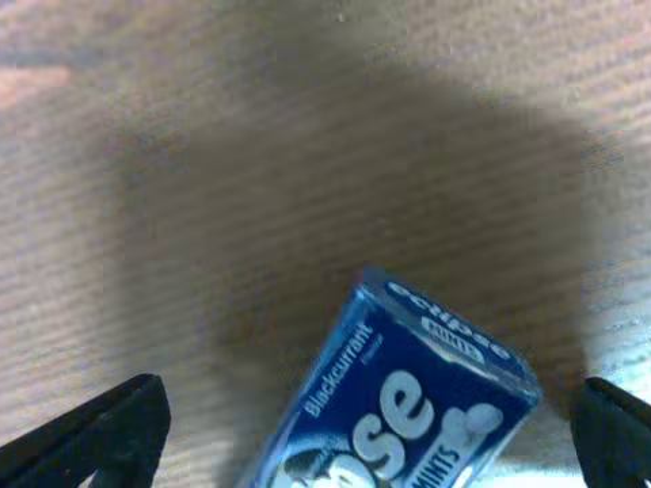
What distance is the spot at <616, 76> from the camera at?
Approximately 8.2 cm.
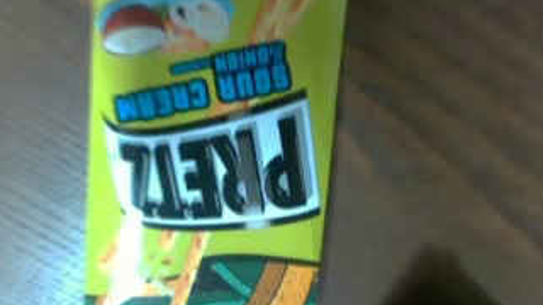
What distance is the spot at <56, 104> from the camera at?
Approximately 19.3 cm.
